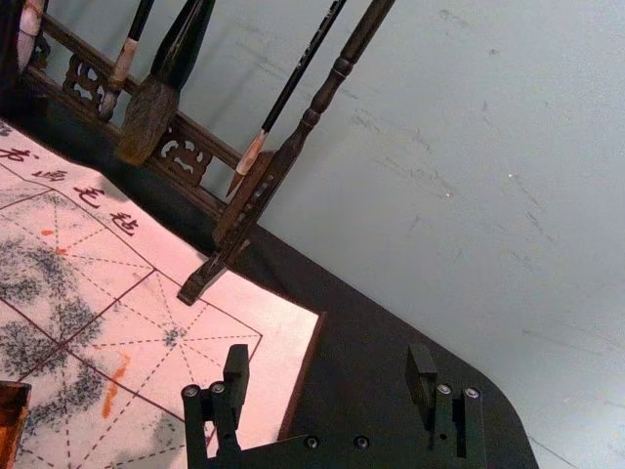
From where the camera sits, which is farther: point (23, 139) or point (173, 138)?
point (23, 139)

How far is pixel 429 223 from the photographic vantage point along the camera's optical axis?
42.2 centimetres

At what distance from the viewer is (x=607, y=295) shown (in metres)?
0.419

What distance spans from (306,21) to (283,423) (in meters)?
0.356

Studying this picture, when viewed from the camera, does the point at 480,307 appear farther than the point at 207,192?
Yes

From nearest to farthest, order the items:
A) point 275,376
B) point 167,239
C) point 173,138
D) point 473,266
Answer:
point 275,376 < point 173,138 < point 167,239 < point 473,266

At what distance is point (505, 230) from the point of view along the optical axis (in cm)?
41.1

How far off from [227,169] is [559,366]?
0.457 m

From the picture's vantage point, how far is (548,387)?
472 mm

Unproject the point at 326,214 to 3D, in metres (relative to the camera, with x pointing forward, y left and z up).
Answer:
(0.437, -0.019, 0.023)

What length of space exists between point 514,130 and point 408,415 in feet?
0.941

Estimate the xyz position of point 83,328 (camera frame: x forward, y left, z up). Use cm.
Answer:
(23.2, 13.8, -5.7)

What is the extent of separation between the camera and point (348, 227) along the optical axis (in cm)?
43.8

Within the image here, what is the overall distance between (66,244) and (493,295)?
0.425m

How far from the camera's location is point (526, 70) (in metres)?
0.353

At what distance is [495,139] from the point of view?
0.380 m

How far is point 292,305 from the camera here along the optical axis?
35.6 cm

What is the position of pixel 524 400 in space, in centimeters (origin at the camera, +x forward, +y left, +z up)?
(48.4, -27.3, -21.0)

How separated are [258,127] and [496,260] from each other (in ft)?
0.989

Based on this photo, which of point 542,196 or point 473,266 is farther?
point 473,266

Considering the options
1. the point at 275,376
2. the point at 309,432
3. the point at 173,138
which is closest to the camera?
the point at 309,432

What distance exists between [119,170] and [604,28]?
461 mm

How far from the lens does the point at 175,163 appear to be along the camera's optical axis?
1.030ft
